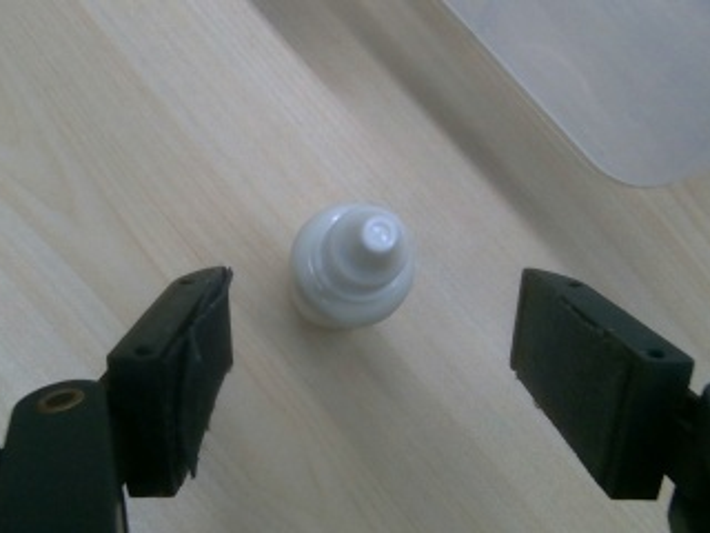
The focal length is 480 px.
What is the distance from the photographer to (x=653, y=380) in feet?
0.229

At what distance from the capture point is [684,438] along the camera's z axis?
70 mm

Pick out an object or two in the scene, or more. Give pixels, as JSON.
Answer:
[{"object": "small white bottle", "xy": [353, 267]}]

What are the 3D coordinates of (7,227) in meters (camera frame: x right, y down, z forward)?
(-0.117, -0.013, 0.155)

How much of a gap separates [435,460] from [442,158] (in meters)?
0.107

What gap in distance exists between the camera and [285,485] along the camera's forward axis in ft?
0.519

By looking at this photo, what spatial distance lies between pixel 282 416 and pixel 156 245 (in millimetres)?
72

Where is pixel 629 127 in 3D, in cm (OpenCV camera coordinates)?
(10.5, -5.3, 19.1)

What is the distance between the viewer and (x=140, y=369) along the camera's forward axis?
2.57 inches

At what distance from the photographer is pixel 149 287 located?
15.9cm

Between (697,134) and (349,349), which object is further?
(697,134)

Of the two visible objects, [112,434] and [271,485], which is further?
[271,485]

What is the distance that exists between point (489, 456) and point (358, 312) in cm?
8.9

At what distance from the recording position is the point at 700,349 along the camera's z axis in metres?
0.186

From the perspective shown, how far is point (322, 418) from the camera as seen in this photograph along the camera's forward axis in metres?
0.162

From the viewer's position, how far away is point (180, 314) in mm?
79

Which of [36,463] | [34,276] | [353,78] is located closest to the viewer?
[36,463]
